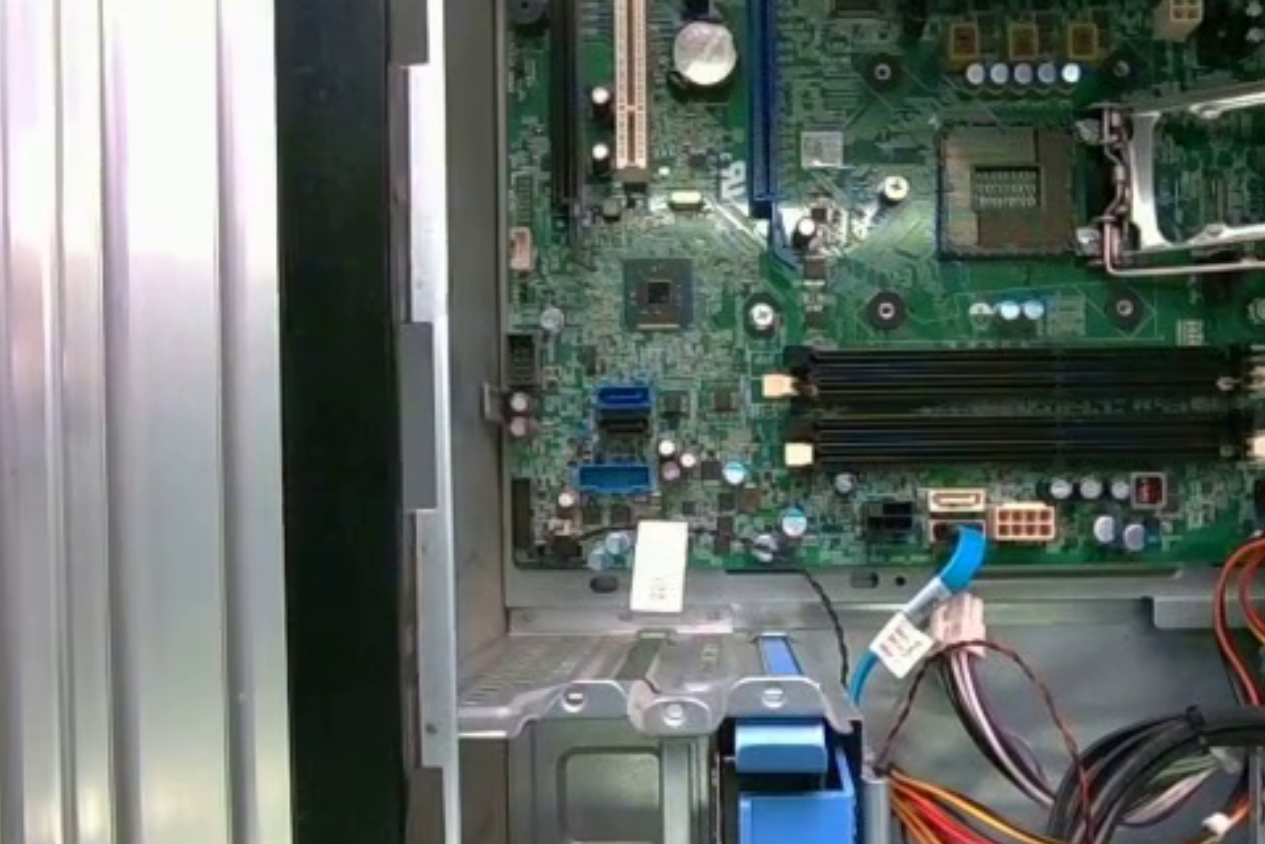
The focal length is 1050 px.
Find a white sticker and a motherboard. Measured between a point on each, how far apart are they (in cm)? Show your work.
White sticker: at (662, 542), depth ≈ 27.1 cm
Motherboard: at (815, 320), depth ≈ 32.3 cm
Offset in the image plane ≈ 8.1 cm
Depth offset = 32.3 - 27.1 = 5.2 cm
Distance = sqrt(offset in the image plane^2 + depth offset^2) = sqrt(8.1^2 + 5.2^2) = 9.6 cm
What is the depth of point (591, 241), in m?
0.325
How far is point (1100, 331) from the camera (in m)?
0.325
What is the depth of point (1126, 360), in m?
0.320
